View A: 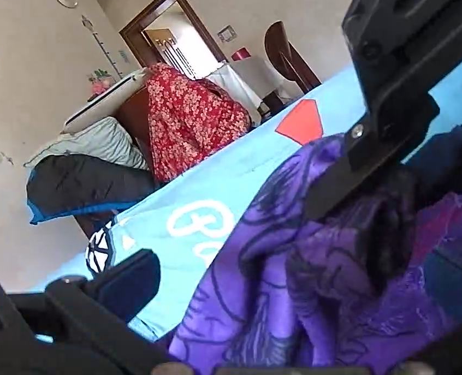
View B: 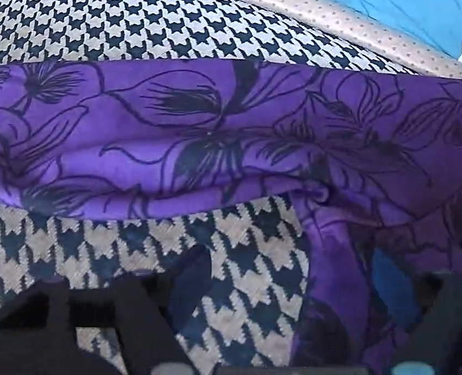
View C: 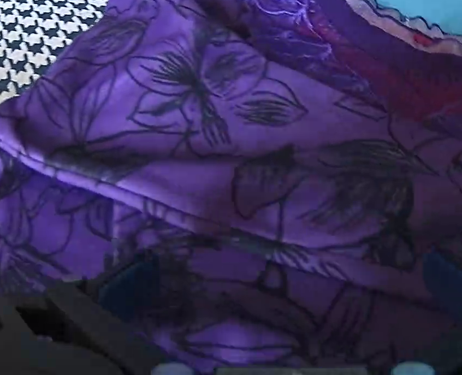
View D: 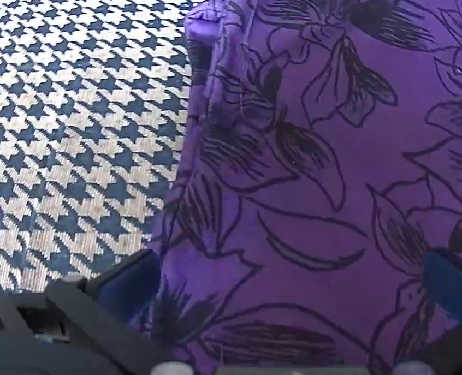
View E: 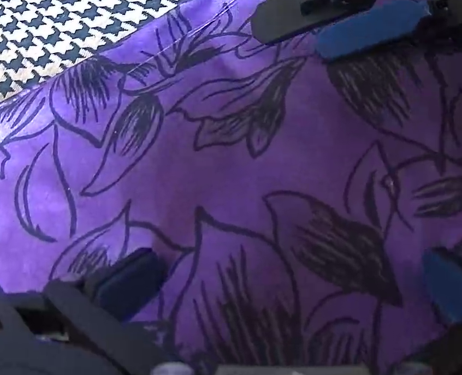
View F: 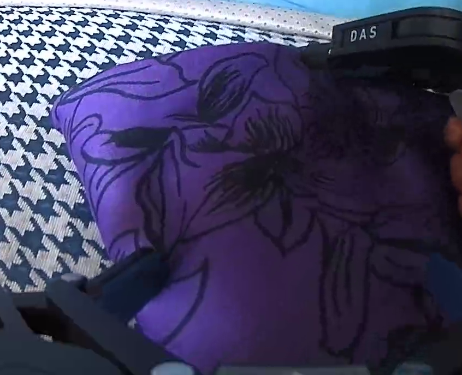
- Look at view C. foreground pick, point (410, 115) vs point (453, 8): point (410, 115)
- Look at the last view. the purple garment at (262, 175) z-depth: 0.18 metres
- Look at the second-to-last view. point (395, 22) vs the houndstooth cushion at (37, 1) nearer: point (395, 22)
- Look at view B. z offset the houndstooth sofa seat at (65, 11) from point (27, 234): 0.12 metres
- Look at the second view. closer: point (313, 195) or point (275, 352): point (275, 352)
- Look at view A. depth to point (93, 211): 1.60 metres
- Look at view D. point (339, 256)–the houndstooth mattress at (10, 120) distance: 0.23 metres
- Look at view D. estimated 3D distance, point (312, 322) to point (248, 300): 0.03 metres
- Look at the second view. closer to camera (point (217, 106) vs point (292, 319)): point (292, 319)
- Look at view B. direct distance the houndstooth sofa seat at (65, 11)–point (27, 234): 0.22 metres
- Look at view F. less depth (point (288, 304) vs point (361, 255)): point (288, 304)
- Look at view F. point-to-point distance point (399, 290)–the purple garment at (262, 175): 0.08 metres
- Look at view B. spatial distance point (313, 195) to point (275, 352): 0.08 metres
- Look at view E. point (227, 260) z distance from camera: 0.15 metres
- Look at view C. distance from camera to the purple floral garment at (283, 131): 0.23 metres
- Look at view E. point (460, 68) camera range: 0.16 metres
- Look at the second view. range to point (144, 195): 0.19 metres
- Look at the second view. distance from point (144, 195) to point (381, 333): 0.13 metres
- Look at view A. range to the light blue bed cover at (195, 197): 0.52 metres
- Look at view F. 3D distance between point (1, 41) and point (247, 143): 0.28 metres
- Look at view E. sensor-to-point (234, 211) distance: 0.16 metres
